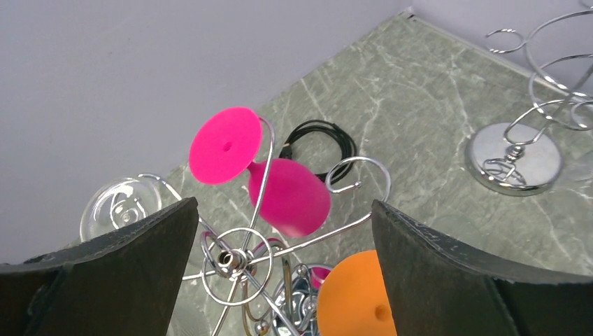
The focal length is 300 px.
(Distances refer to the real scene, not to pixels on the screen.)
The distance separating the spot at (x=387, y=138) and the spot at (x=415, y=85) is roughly 16.1 cm.
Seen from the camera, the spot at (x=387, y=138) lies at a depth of 62.3 cm.
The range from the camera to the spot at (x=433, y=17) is 78.9 cm.
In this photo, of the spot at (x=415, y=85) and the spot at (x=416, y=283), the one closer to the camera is the spot at (x=416, y=283).
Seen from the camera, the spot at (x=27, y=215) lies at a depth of 58.7 cm.
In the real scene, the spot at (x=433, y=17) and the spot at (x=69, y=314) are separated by 93.9 cm, point to point.
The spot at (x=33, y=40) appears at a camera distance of 42.9 cm.
